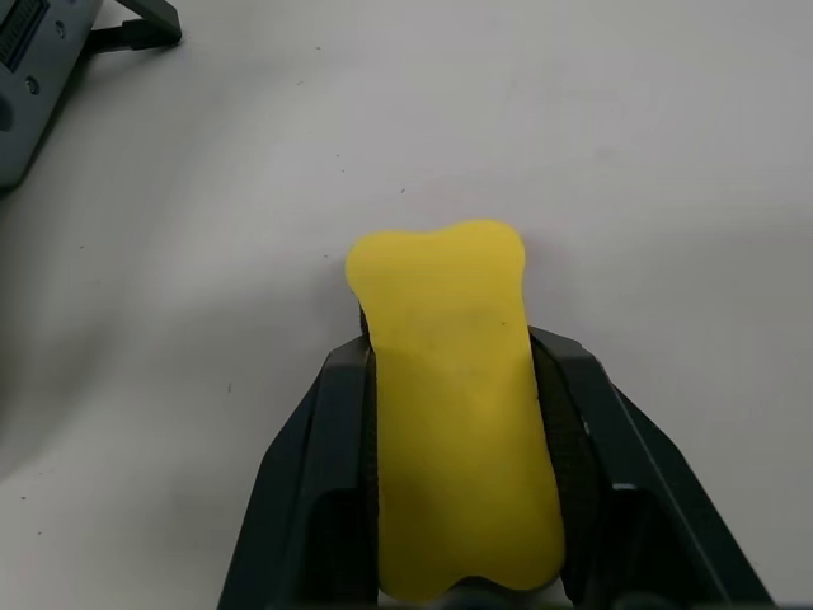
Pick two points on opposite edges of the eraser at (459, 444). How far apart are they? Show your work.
Physical size: about 6.3 cm
Edge pixels: (436, 230), (474, 575)
Apparent size = sqrt((474 - 436)^2 + (575 - 230)^2) = 347 px
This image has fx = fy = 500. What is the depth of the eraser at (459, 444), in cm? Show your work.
Distance from the camera = focal length * physical size / apparent size = 500 * 6.3 / 347 = 9.1 cm
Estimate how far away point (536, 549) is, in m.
0.074
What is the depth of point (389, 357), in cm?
9.0
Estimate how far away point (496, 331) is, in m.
0.091
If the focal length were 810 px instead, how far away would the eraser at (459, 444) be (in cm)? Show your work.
Distance from the camera = focal length * physical size / apparent size = 810 * 6.3 / 347 = 14.7 cm
